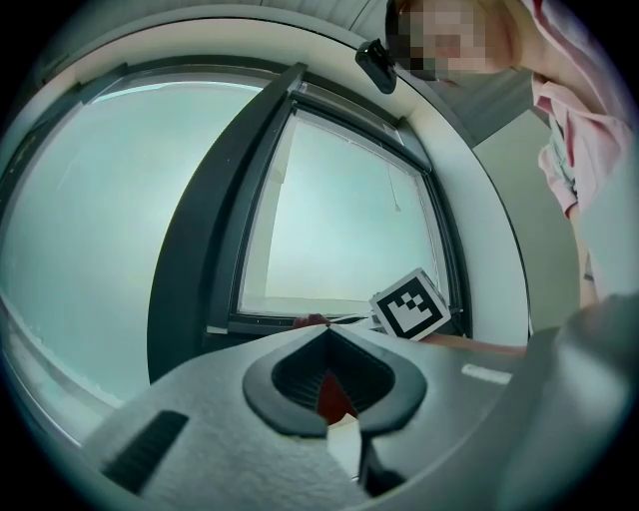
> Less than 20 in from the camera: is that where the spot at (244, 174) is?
yep
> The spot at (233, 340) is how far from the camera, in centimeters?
20.0 cm
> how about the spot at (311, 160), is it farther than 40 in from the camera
nope
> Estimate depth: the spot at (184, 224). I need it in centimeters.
18.4 cm
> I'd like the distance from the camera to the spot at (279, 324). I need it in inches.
9.8 in
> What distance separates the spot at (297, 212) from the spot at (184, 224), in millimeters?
271 mm
